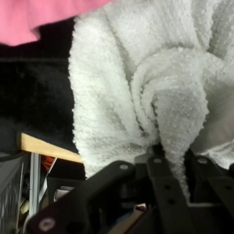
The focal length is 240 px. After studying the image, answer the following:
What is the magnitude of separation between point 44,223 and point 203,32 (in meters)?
0.12

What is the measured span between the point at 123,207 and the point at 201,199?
39 mm

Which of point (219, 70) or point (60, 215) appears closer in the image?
point (60, 215)

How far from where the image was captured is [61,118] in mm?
190

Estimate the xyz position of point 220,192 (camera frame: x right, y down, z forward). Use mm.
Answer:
(41, 30, 94)

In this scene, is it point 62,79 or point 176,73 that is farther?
point 62,79

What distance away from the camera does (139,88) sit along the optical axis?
0.459ft

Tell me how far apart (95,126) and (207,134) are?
6.8 centimetres

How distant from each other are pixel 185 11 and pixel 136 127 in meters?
0.07

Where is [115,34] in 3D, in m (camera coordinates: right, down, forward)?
(-0.001, -0.047, 0.137)

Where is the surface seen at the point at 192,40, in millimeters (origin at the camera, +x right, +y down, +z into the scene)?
(42, -43, 133)

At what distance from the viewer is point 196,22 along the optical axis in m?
0.13

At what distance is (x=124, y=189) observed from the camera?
0.385 feet

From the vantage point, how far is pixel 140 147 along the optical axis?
151mm

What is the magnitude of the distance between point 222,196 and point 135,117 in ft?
0.23

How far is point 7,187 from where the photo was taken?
95.3 centimetres

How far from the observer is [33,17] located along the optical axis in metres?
0.13

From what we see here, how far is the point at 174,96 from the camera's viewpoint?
0.13m

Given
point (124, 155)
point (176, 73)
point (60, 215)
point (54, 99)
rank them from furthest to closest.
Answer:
point (54, 99)
point (124, 155)
point (176, 73)
point (60, 215)

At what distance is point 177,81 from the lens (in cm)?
12.7

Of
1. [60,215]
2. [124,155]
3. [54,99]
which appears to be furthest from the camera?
[54,99]
